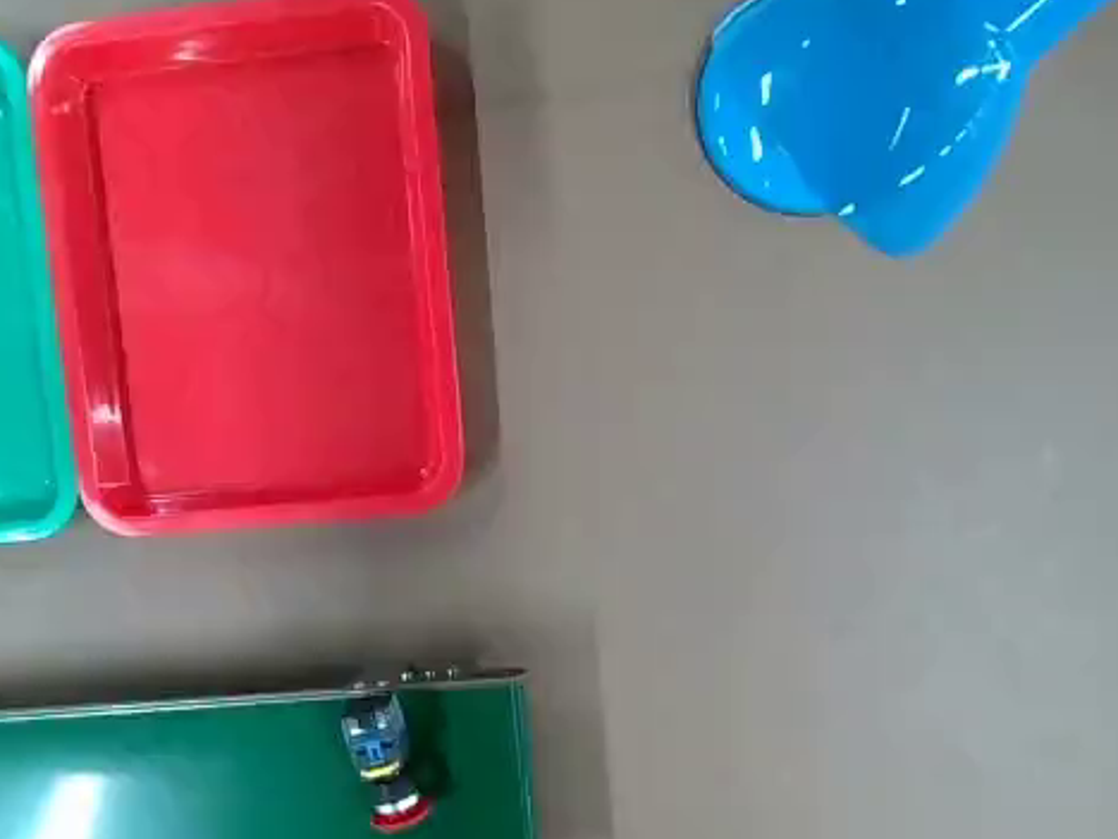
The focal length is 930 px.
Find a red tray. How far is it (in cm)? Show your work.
Location: (242, 154)
Edge pixels: (55, 288), (446, 241)
Span in pixels = √((446 - 55)² + (288 - 241)²) = 394 px
Physical span ≈ 26.2 cm
Distance from the camera = focal length · physical span / span in pixels = 930 · 26.2 / 394 = 61.8 cm
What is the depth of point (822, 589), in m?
0.613
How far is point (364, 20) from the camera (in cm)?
57.7
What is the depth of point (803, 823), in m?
0.633
